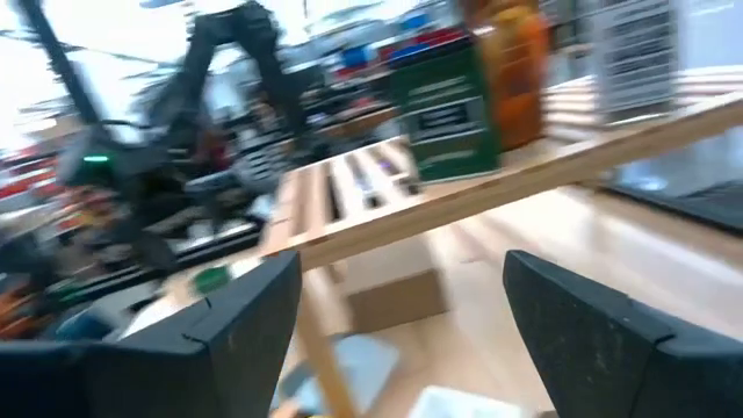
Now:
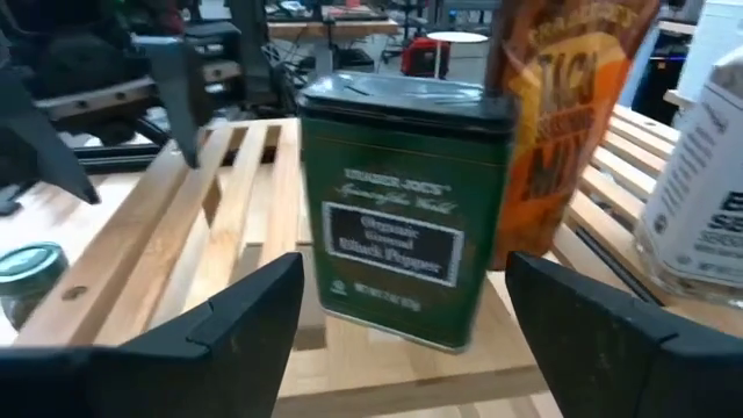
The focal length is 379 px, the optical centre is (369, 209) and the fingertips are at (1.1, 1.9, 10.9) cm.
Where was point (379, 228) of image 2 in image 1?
[436, 115]
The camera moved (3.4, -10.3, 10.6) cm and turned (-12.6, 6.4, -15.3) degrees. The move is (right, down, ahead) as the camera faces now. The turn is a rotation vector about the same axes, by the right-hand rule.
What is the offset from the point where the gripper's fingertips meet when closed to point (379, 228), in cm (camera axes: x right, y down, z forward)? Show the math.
Same point in image 1: (436, 115)
Lens distortion: small
Corrected for the turn = (436, 115) rotated by (12.6, -6.4, 15.3) degrees = (432, 41)
Parallax in y = 41 − 228 = -187 px
Pixels from centre = 41 − 209 = -168 px
Depth = (focal length × move down − pixels from centre × move ahead) / parallax = (379 × (-10.3) − (-168) × 10.6) / (-187) = (-3903.7 − (-1780.8)) / (-187) = -2122.9 / (-187) = 11.4 cm
Right of the camera = (x − centre x) × depth / focal length = (379 − 369) × 11.4 / 379 = 0.3 cm
Down from the camera = (y − centre y) × depth / focal length = (228 − 209) × 11.4 / 379 = 0.6 cm
From the fingertips = (right, down, depth) − fingertips = (0.3, 0.6, 11.4) − (1.1, 1.9, 10.9) = (-0.8, -1.3, 0.5) cm
Would closing now pinch that exact spot? maybe
